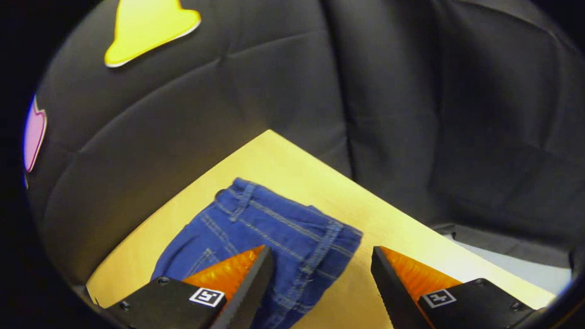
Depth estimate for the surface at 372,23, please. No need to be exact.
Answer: 27 centimeters
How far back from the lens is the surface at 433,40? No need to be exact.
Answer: 24 centimeters
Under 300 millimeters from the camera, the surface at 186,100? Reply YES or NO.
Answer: YES
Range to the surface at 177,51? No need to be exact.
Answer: 19 centimeters
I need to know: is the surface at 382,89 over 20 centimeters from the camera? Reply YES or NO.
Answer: YES
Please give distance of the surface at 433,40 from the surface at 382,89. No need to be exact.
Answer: 18 centimeters
